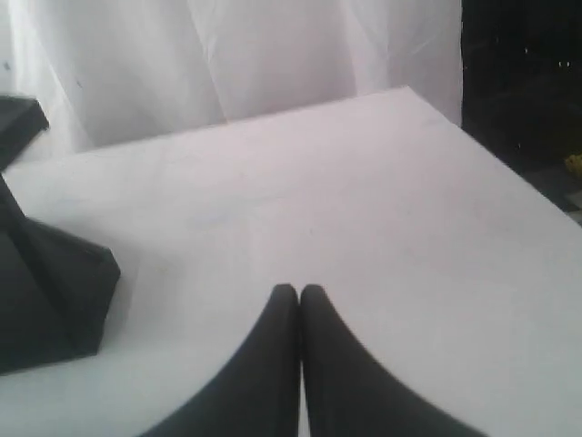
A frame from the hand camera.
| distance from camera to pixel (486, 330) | 309 millimeters |
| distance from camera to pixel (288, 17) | 710 millimeters |
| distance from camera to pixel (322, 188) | 504 millimeters |
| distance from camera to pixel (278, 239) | 435 millimeters |
